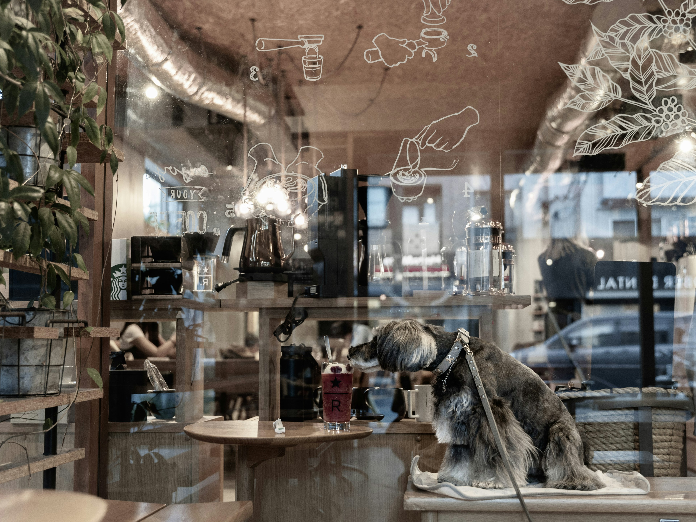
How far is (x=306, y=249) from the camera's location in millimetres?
2373

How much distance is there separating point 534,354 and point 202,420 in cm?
134

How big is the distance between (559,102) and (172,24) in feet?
5.41

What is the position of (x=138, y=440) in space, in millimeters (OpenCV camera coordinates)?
(-846, 728, 2352)

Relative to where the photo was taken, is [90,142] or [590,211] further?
[590,211]

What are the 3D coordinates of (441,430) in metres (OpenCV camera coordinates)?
(0.28, 0.50, 1.71)

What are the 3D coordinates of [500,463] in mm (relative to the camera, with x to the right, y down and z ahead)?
(440, 582, 1672)

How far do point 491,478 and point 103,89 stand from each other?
5.09ft

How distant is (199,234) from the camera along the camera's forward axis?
95.4 inches

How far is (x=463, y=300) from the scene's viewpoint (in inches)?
88.9

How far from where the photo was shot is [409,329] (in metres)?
1.75

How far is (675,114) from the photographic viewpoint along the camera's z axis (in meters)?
2.29

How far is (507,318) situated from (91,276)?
1.62 m

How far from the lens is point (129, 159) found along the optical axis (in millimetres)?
2473

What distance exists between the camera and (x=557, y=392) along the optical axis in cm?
214

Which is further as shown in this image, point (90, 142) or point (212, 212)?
point (212, 212)

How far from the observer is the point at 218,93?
245 centimetres

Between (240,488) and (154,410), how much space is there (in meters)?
0.60

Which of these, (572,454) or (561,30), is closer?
(572,454)

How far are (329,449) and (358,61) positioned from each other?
5.13ft

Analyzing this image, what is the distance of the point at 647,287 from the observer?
2248 mm
